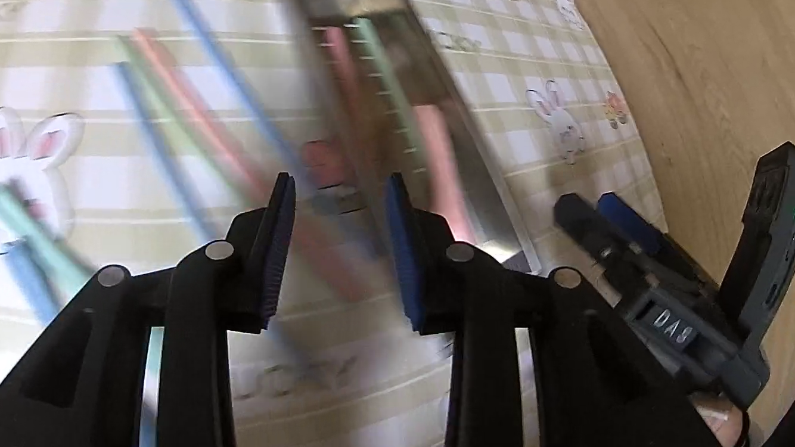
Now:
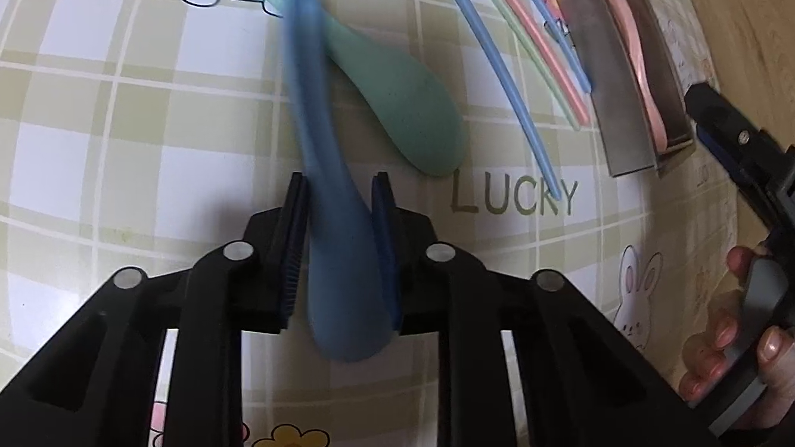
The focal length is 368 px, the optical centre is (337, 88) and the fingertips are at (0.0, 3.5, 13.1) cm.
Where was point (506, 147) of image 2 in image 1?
[246, 346]
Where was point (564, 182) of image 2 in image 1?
[330, 363]
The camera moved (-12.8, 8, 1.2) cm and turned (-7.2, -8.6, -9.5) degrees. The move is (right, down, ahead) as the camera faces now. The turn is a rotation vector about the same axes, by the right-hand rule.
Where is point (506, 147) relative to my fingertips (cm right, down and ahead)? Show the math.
Same point in image 1: (246, 346)
Lens distortion: too large to triangulate
Depth ≈ 16.7 cm
Right of the camera ≈ 8.4 cm
Down from the camera ≈ 2.9 cm
From the fingertips = (right, down, depth) − fingertips = (8.4, 2.9, 16.7) − (0.0, 3.5, 13.1) = (8.4, -0.6, 3.6) cm
Between the fingers? no
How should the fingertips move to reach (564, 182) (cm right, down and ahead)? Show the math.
Same point in image 1: (330, 363)
Lens distortion: too large to triangulate
Depth ≈ 17.2 cm
Right of the camera ≈ 12.6 cm
Down from the camera ≈ 5.3 cm
From the fingertips = (right, down, depth) − fingertips = (12.6, 5.3, 17.2) − (0.0, 3.5, 13.1) = (12.6, 1.8, 4.1) cm
Between the fingers? no
